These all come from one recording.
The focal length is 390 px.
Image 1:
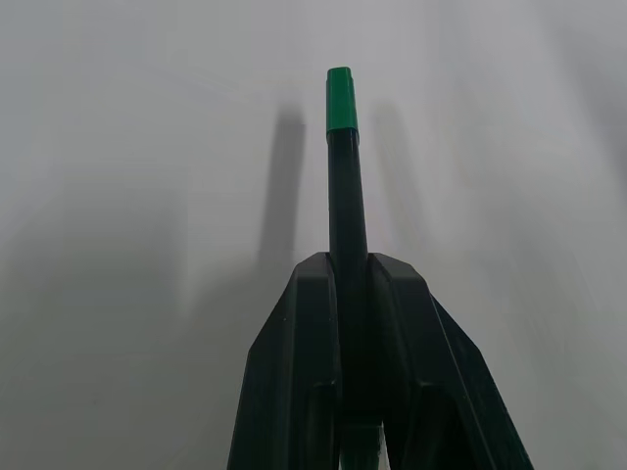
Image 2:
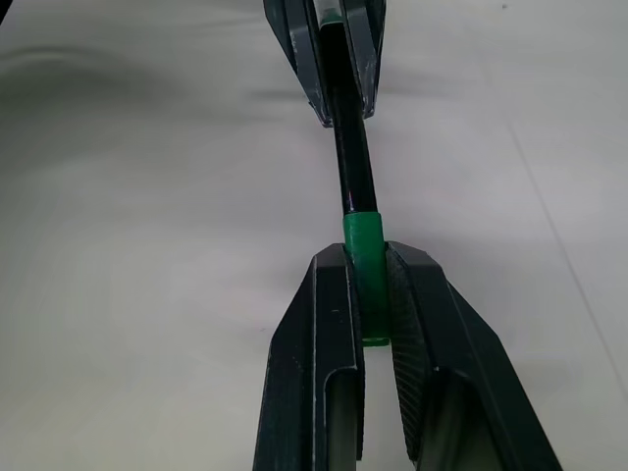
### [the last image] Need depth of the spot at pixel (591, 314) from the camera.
approximately 9.5 inches

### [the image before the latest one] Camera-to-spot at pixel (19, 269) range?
approximately 4.8 inches

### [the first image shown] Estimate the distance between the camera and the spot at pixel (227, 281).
approximately 4.9 inches

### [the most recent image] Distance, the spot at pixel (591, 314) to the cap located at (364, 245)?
approximately 8.9 inches

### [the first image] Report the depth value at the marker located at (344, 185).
approximately 3.9 inches

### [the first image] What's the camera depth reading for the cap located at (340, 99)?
approximately 4.7 inches

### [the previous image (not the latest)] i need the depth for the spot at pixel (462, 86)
approximately 6.9 inches

